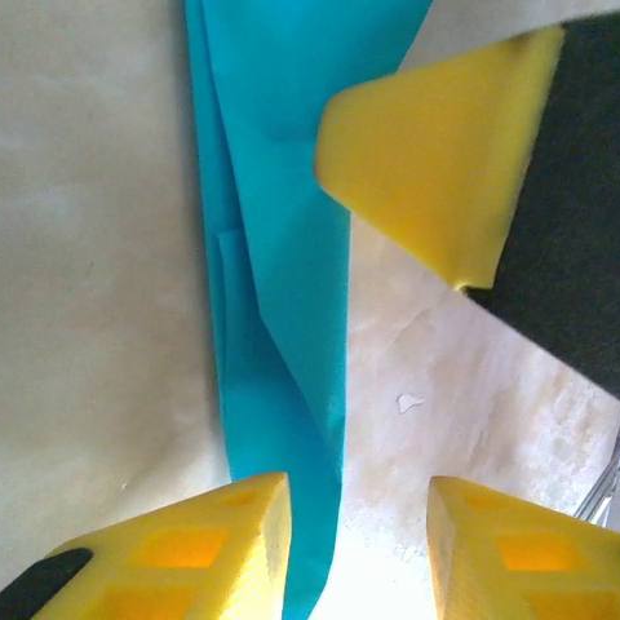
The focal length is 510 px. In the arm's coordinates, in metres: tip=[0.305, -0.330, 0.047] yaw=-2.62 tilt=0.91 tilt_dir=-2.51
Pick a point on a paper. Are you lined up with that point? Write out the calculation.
Paper: at (274, 258)
Where the gripper would land if it went straight down: (265, 447)
Offset right in the picture ≈ 0.005 m
Offset up in the picture ≈ 0.040 m
Picture right, in the arm's axes = (cos(yaw), sin(yaw)) = (cos(-2.62), sin(-2.62)) = (-0.867, -0.498)
Picture up, in the arm's axes = (-sin(yaw), cos(yaw)) = (0.498, -0.867)
Move = offset right × picture right + offset up × picture up = 0.005 × (-0.867, -0.498) + 0.040 × (0.498, -0.867) = (0.016, -0.037) m
Goal = tip + move = (0.305, -0.330) + (0.016, -0.037) = (0.321, -0.367) m
Length of the move = √(0.016² + (-0.037)²) = 0.040 m
Lined up (within 0.02 m)? 0.040 ≥ 0.02, so no
